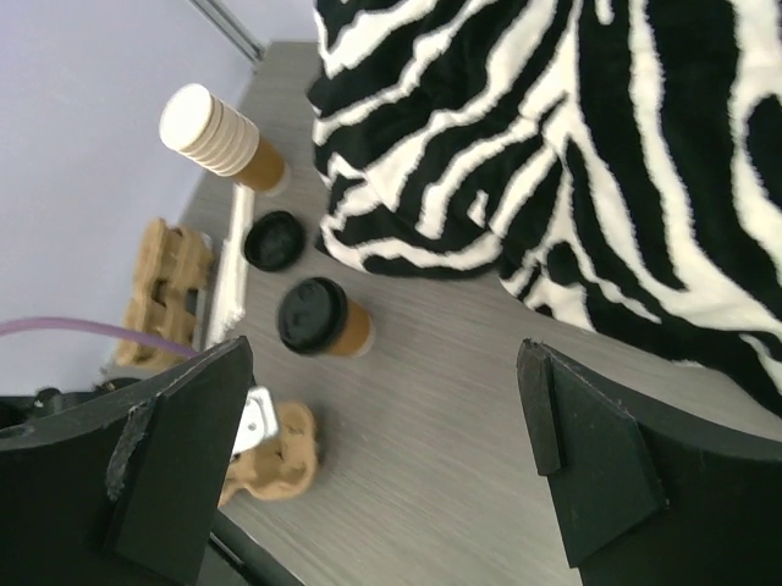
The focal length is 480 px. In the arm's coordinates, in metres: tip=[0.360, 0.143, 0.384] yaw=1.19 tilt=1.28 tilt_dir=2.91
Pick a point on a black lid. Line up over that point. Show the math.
Black lid: at (313, 310)
Going straight down, the gripper lands at: (554, 437)
Gap right in the picture ≈ -0.217 m
Gap up in the picture ≈ 0.128 m
Picture right, in the arm's axes = (cos(yaw), sin(yaw)) = (cos(1.19), sin(1.19)) = (0.372, 0.928)
Picture up, in the arm's axes = (-sin(yaw), cos(yaw)) = (-0.928, 0.372)
Move = gap right · picture right + gap up · picture up = -0.217 · (0.372, 0.928) + 0.128 · (-0.928, 0.372) = (-0.200, -0.154) m
New position = tip + move = (0.360, 0.143) + (-0.200, -0.154) = (0.160, -0.011) m
Distance to move = √((-0.200)² + (-0.154)²) = 0.252 m
Lined up already (within 0.02 m)? 0.252 ≥ 0.02, so no
